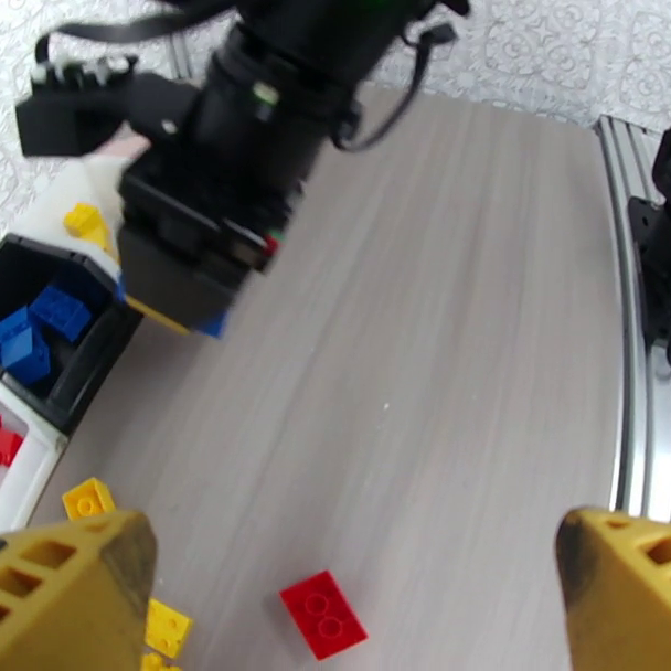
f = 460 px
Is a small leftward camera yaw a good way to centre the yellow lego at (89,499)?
yes

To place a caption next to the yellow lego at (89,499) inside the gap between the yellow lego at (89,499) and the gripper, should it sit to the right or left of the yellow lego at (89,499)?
right

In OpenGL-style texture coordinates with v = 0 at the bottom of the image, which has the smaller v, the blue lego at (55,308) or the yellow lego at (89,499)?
the yellow lego

